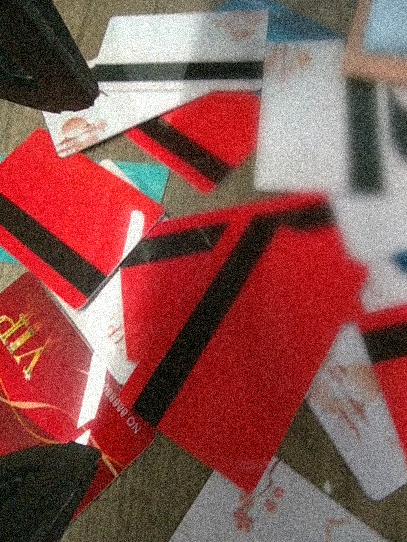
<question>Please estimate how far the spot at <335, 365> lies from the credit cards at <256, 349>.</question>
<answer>27 mm</answer>
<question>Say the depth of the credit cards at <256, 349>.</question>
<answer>130 mm</answer>
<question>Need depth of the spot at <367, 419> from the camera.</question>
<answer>118 mm</answer>
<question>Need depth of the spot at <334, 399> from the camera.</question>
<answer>121 mm</answer>
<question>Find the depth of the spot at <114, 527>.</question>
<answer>118 mm</answer>
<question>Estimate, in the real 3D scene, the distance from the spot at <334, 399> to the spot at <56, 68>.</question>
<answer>120 mm</answer>
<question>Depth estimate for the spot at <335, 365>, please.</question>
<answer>125 mm</answer>
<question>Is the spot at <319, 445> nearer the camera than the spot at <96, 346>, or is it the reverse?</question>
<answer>The spot at <319, 445></answer>
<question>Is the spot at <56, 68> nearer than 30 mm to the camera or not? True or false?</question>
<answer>False</answer>
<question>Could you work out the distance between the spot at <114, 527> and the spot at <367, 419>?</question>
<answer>87 mm</answer>
